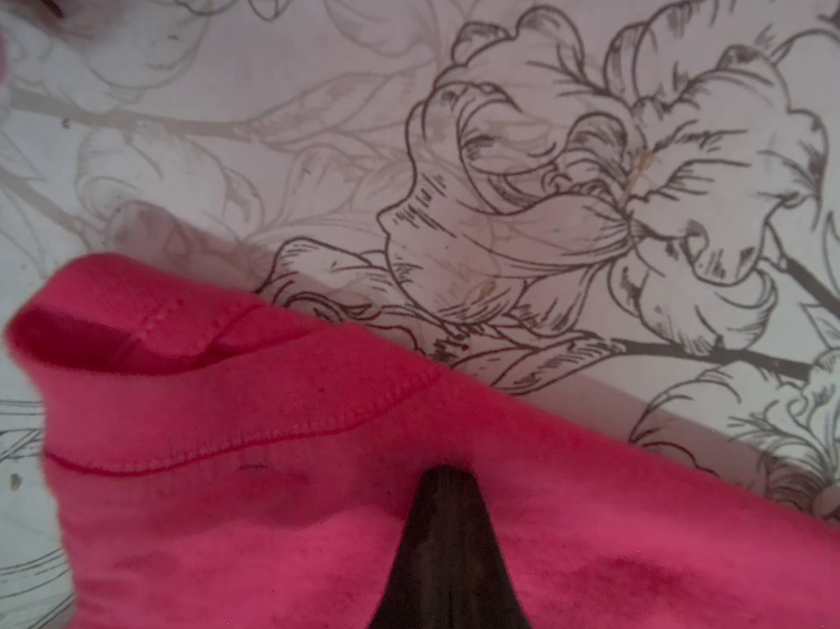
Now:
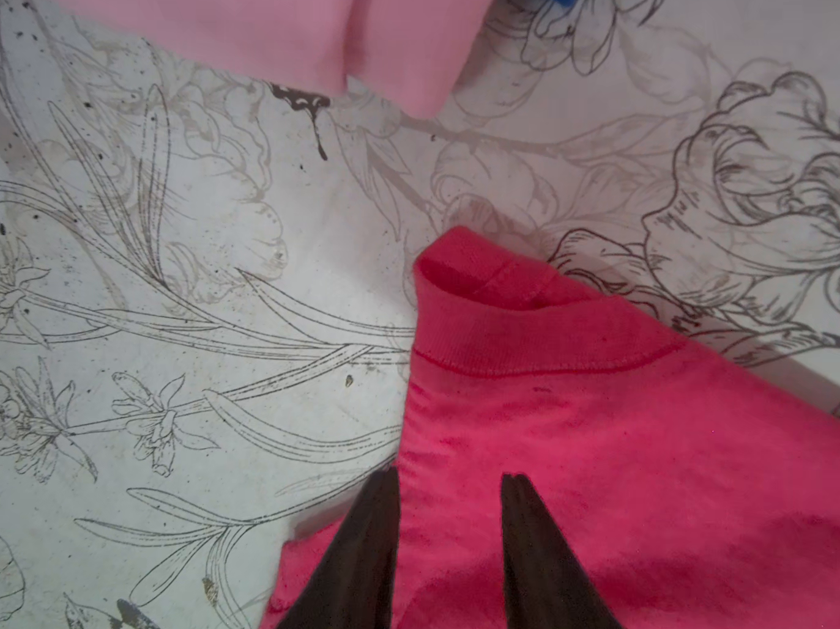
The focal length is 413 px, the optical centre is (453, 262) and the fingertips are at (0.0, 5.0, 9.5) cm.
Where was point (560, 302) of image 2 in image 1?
[250, 348]
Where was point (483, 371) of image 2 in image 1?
[145, 465]
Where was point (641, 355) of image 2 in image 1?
[378, 402]
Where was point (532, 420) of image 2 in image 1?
[253, 508]
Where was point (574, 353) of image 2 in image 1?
[283, 414]
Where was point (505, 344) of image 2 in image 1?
[171, 422]
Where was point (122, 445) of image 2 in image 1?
out of view
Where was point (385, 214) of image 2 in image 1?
[16, 241]
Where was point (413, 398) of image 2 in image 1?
[64, 513]
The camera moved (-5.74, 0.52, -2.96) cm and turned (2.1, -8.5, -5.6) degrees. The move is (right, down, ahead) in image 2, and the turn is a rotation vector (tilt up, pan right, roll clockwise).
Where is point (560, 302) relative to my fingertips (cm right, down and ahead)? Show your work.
Match in image 1: (250, 348)
Lens distortion: small
Without the rotation = (250, 348) rotated by (-2.1, 8.5, 5.6) degrees = (313, 342)
Shift in x = 313 - 560 = -247 px
Pixels from centre = 313 - 453 = -140 px
Depth = (focal length * move right - pixels from centre * move ahead) / shift = (413 * (-5.74) - (-140) * (-2.96)) / (-247) = (-2370.62 - 414.4) / (-247) = -2785.02 / (-247) = 11.3 cm
Right of the camera = (x - centre x) * depth / focal length = (560 - 453) * 11.3 / 413 = 2.9 cm
Down from the camera = (y - centre y) * depth / focal length = (302 - 262) * 11.3 / 413 = 1.1 cm
Offset = (right, down, depth) - fingertips = (2.9, 1.1, 11.3) - (0.0, 5.0, 9.5) = (2.9, -3.9, 1.8) cm
Would closing now pinch that exact spot? no
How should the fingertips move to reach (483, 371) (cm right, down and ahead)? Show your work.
Match in image 1: (145, 465)
Lens distortion: small
Without the rotation = (145, 465) rotated by (-2.1, 8.5, 5.6) degrees = (210, 438)
Shift in x = 210 - 483 = -273 px
Pixels from centre = 210 - 453 = -243 px
Depth = (focal length * move right - pixels from centre * move ahead) / shift = (413 * (-5.74) - (-243) * (-2.96)) / (-273) = (-2370.62 - 719.28) / (-273) = -3089.9 / (-273) = 11.3 cm
Right of the camera: about 0.8 cm
Down from the camera: about 2.8 cm
Offset = (right, down, depth) - fingertips = (0.8, 2.8, 11.3) - (0.0, 5.0, 9.5) = (0.8, -2.2, 1.8) cm
Would closing now pinch that exact spot? no
